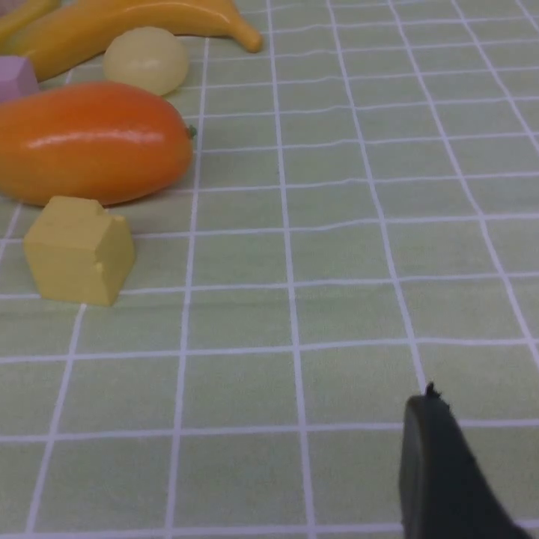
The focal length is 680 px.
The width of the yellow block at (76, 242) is 5.3 centimeters.
